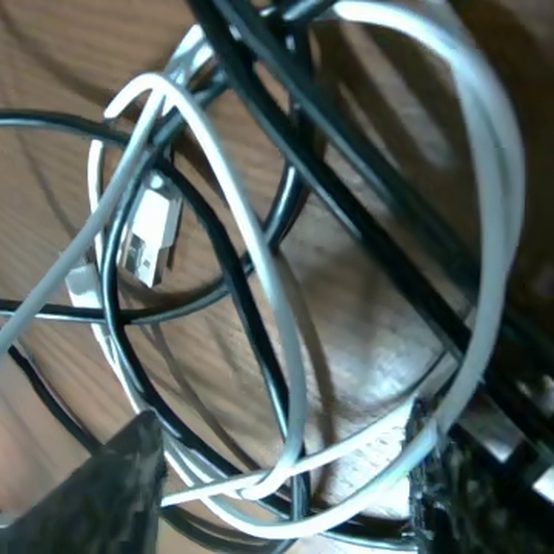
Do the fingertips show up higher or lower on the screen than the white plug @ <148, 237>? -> lower
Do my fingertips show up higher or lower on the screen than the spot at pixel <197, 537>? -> higher
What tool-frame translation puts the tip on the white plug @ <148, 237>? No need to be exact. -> left: 0.03 m, up: 0.03 m, forward: 0.05 m
